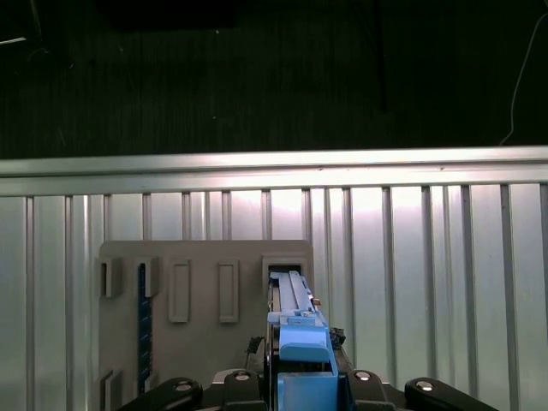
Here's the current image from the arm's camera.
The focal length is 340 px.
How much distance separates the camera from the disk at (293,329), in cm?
13.9 cm

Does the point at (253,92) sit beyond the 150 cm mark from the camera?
no

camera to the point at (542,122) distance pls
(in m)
1.145 m

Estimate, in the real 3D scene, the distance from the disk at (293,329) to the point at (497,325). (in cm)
29.6 cm

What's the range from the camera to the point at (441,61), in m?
1.144 m

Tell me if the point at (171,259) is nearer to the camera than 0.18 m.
no

